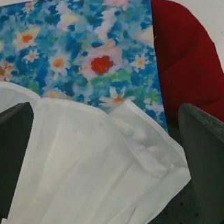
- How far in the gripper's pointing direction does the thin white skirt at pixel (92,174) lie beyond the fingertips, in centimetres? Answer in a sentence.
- In the gripper's forward direction, the gap from the tips to the thin white skirt at pixel (92,174) measures 1.6 centimetres.
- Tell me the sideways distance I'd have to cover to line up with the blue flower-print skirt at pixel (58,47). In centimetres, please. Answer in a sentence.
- The arm's lateral step to align the jaws with the blue flower-print skirt at pixel (58,47) is 6.1 centimetres to the left.
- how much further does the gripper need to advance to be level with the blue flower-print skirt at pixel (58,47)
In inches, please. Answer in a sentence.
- The approach depth from the fingertips to the blue flower-print skirt at pixel (58,47) is about 5.8 inches.
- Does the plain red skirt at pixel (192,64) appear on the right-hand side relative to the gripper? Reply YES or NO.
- YES
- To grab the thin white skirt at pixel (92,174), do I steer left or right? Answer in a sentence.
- Relative to my fingers, the thin white skirt at pixel (92,174) is on my left.
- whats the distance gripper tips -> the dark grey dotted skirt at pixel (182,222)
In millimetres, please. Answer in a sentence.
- The distance from the fingertips to the dark grey dotted skirt at pixel (182,222) is 250 millimetres.
